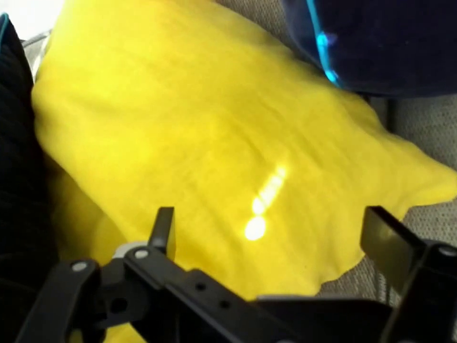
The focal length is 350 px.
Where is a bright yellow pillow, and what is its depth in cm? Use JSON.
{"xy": [193, 123], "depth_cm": 22.1}
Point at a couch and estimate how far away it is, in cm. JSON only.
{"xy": [455, 124], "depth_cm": 26.7}
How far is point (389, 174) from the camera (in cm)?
22.8
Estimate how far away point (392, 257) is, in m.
0.136
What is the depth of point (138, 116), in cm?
22.6
